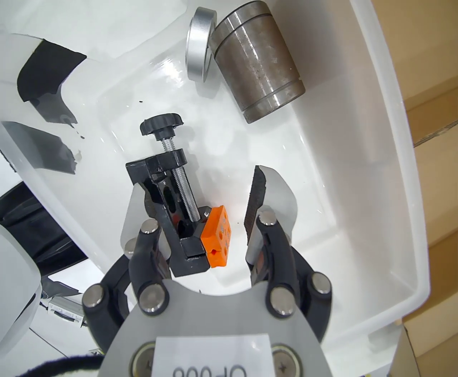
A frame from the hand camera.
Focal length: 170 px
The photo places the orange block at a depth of 13.3 centimetres.
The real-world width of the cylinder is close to 4.8 centimetres.
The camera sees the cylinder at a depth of 11.1 centimetres.
